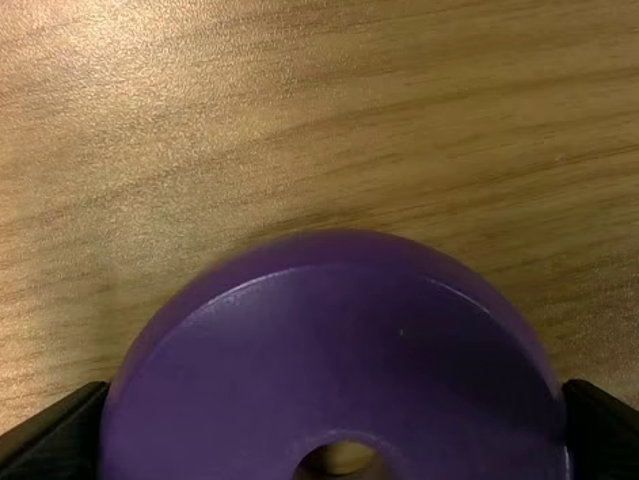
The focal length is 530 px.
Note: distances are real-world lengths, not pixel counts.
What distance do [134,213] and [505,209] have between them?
65 mm

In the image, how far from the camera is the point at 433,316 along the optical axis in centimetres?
7.4

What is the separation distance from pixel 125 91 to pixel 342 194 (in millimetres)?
40

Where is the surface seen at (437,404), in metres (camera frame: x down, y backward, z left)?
(0.024, -0.076, -0.017)

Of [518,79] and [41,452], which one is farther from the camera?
[518,79]

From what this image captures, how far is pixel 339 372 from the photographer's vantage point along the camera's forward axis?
7.5cm

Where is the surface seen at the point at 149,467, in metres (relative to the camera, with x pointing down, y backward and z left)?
(0.032, -0.077, 0.024)

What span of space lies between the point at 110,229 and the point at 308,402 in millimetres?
46

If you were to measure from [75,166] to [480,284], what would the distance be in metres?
0.070

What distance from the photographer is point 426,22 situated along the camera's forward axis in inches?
3.47

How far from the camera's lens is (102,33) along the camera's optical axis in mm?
87

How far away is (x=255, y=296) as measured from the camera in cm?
7.4

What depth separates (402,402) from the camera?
7.6 cm

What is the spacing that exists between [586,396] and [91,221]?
0.083 meters

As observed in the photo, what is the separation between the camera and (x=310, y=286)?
73mm

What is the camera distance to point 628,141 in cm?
9.2

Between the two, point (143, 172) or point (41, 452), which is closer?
point (41, 452)

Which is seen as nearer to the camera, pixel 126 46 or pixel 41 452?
pixel 41 452

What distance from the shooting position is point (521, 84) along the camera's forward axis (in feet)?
0.296

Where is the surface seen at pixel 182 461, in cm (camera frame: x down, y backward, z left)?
(3.2, -7.7, 2.0)

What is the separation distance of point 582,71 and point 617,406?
0.056 m
